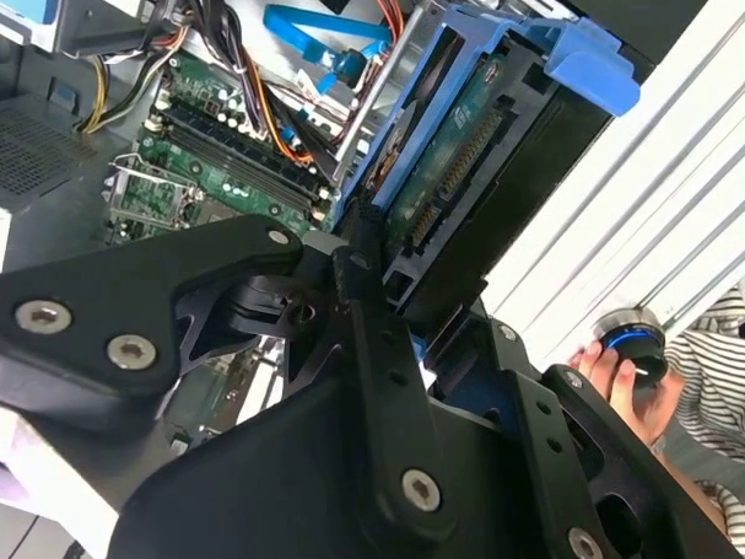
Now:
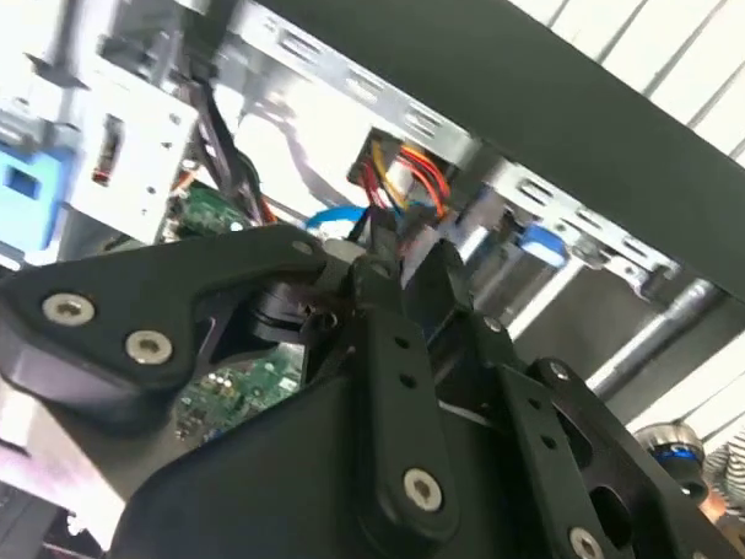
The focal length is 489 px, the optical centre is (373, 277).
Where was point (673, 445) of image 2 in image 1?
[635, 325]
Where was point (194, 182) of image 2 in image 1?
[183, 49]
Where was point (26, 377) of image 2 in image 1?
on the gripper
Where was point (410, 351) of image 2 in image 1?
on the gripper
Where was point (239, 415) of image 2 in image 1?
hidden
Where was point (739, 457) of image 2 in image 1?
[713, 380]
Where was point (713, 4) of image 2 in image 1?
out of view
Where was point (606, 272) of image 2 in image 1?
hidden
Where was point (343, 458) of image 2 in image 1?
on the gripper
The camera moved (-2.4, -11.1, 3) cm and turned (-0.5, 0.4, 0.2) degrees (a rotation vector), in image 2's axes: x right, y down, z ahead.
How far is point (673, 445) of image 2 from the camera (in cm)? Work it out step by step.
In image 1: (635, 325)
Lens distortion: small
With the camera's turn undone = (635, 325) rotated by (0.5, -0.4, -0.2) degrees = (631, 320)
Shift in y = 320 - 445 = -125 px
Pixels from centre = 320 - 277 = 43 px
Depth = (focal length * move down - pixels from centre * move ahead) / shift = (489 * (-11.1) - 43 * 3) / (-125) = (-5427.9 - 129) / (-125) = -5556.9 / (-125) = 44.5 cm
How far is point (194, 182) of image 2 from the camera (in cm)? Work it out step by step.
In image 1: (183, 49)
Lens distortion: small
With the camera's turn undone = (183, 49) rotated by (0.5, -0.4, -0.2) degrees = (177, 44)
Shift in y = 44 - 182 = -138 px
Pixels from centre = 44 - 277 = -233 px
Depth = (focal length * move down - pixels from centre * move ahead) / shift = (489 * (-11.1) - (-233) * 3) / (-138) = (-5427.9 - (-699)) / (-138) = -4728.9 / (-138) = 34.3 cm
